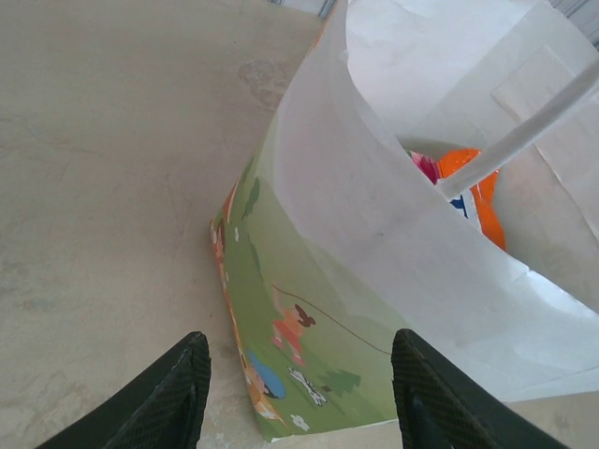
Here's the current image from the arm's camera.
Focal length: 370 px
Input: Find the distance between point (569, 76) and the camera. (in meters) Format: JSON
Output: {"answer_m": 0.190}
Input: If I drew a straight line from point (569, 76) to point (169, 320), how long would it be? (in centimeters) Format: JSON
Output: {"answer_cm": 30.5}
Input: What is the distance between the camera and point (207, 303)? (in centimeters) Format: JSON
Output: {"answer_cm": 30.6}
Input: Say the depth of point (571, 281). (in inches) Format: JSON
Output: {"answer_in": 7.7}
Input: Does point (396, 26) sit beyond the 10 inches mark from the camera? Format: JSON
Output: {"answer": false}
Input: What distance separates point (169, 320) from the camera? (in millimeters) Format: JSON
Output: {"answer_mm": 288}
